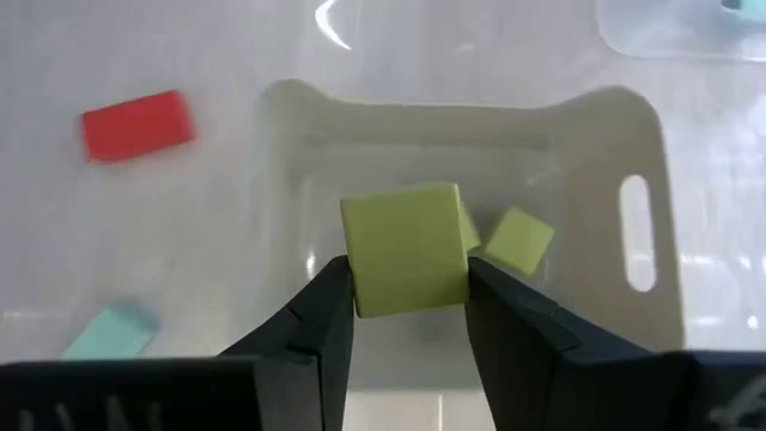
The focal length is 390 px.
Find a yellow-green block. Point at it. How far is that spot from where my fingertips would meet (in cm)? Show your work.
Where the fingertips would meet: pixel (417, 278), depth ~ 10.9 cm
Yellow-green block: pixel (405, 249), depth ~ 9.5 cm
Ahead = object depth - fingertip depth = 9.5 - 10.9 = -1.4 cm
Right of the fingertips ~ -0.4 cm
Down from the fingertips ~ -0.9 cm
Total distance = sqrt(ahead**2 + right**2 + down**2) = sqrt((-1.4)**2 + (-0.4)**2 + (-0.9)**2) = 1.7 cm
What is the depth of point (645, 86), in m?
0.273
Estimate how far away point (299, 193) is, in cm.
24.4
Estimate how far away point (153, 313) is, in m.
0.233
